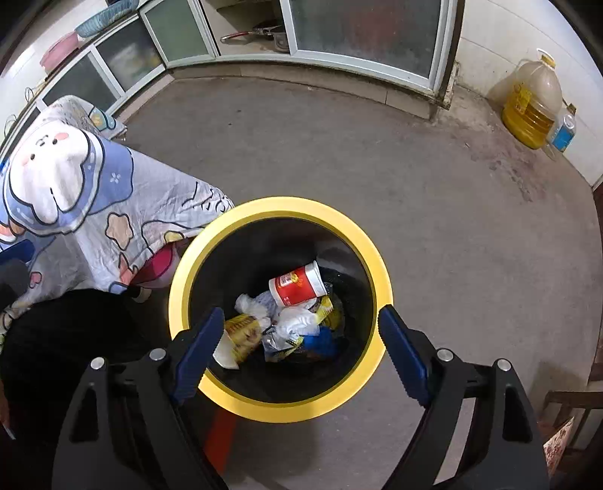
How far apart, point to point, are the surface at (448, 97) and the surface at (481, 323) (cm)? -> 71.5 cm or so.
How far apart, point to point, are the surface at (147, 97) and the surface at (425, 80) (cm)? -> 175.4 cm or so.
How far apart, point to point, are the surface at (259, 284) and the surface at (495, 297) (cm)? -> 59.2 cm or so.
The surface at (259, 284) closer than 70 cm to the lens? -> Yes
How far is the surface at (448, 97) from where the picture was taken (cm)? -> 55.2 cm or so.
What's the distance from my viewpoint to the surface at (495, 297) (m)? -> Estimated at 0.438 m.
